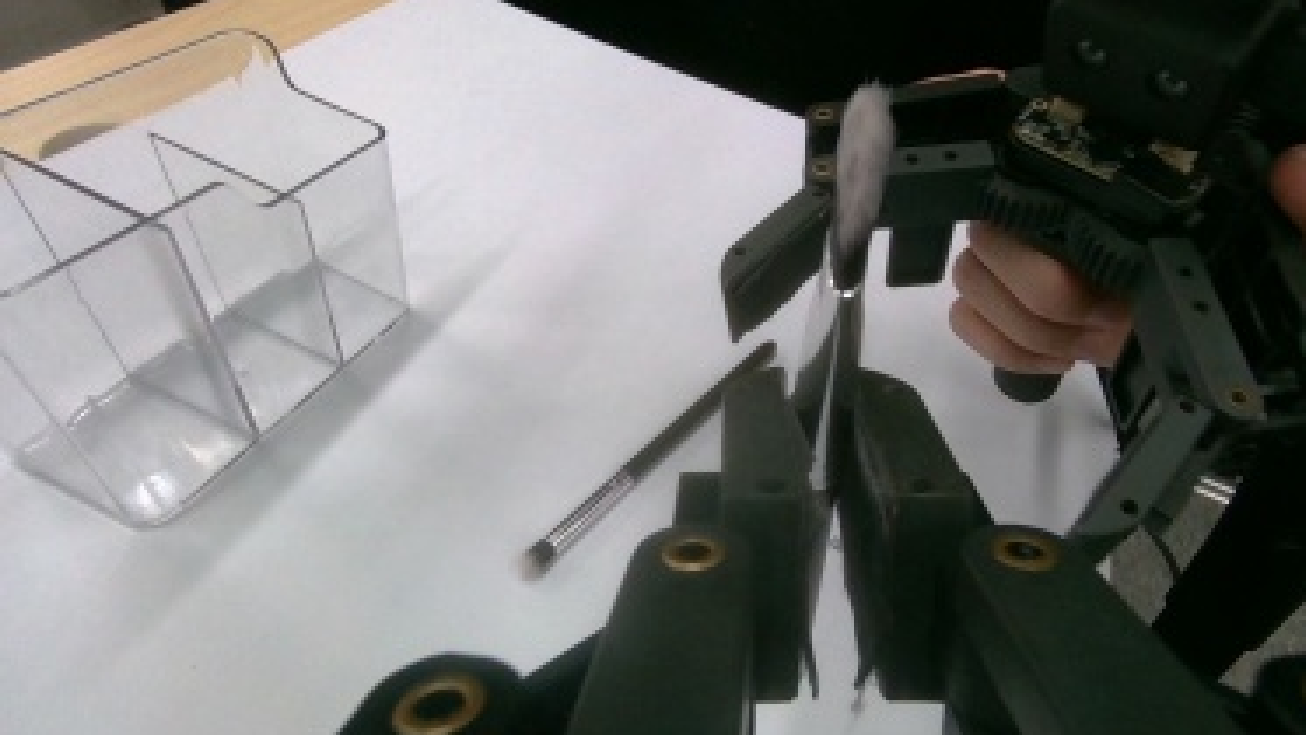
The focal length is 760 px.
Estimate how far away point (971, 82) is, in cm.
21.1
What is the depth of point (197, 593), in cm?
23.0
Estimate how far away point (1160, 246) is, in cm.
17.9
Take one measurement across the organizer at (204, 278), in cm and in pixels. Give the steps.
True span ≈ 14.7 cm
Edge pixels: (204, 40), (204, 484)
Span in the image = 484 − 40 = 444 px
